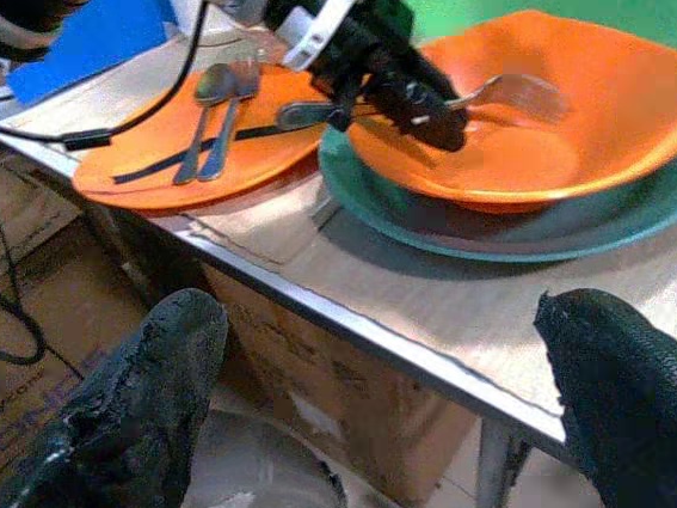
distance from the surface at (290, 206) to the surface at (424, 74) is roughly 11.4 cm
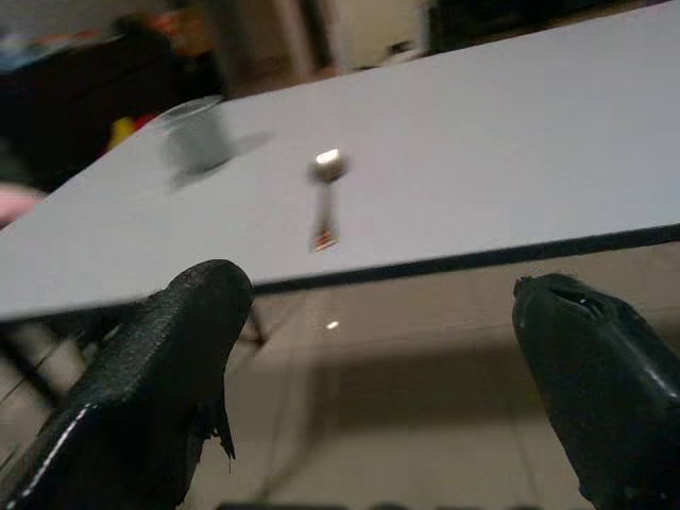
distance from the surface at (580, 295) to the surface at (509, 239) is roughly 22.8 cm
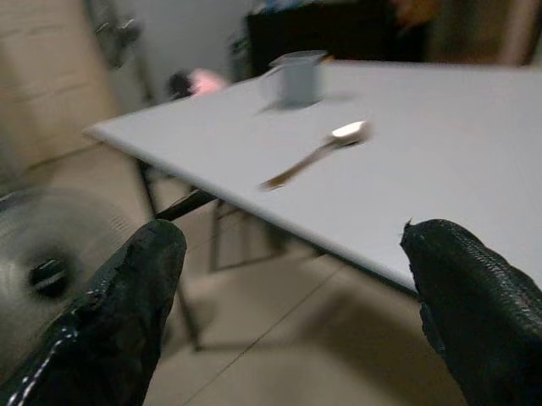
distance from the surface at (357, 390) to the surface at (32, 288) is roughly 80.4 cm
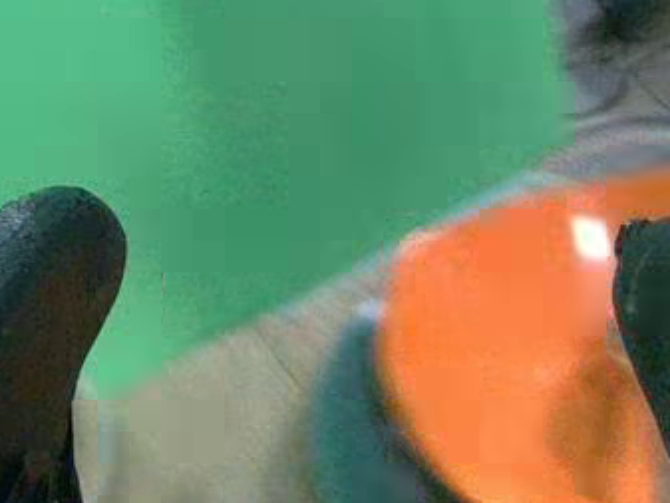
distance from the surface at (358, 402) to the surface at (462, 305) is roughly 5.6 cm
